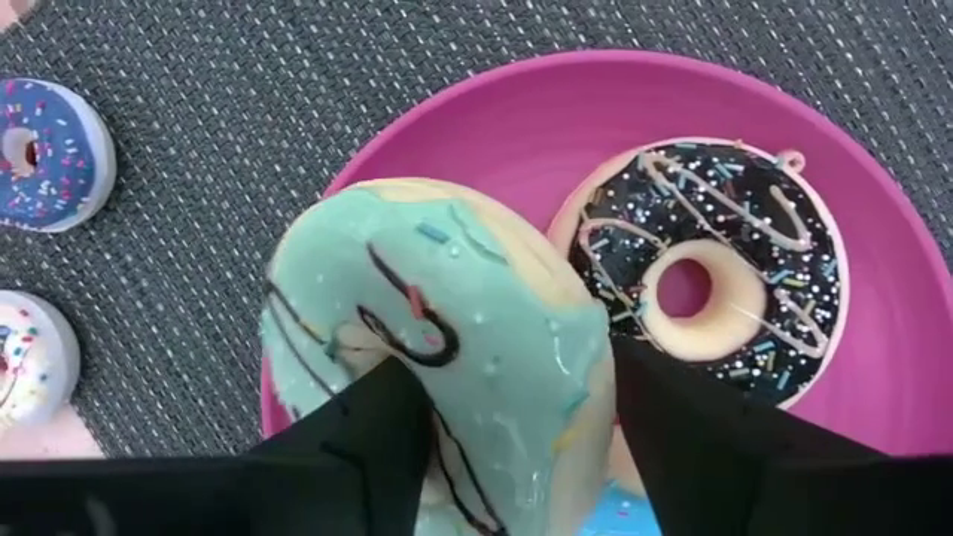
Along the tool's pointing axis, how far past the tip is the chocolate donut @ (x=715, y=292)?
2 centimeters along the approach axis.
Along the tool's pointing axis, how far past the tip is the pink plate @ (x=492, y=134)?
5 centimeters along the approach axis.
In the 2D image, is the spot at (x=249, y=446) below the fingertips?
Yes.
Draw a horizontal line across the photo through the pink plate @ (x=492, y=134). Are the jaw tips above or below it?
In the photo, the jaw tips are below the pink plate @ (x=492, y=134).
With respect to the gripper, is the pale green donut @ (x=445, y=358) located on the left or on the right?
My answer: left.
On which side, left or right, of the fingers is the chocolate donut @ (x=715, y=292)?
Looks like right.
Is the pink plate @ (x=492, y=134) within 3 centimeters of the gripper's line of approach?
No
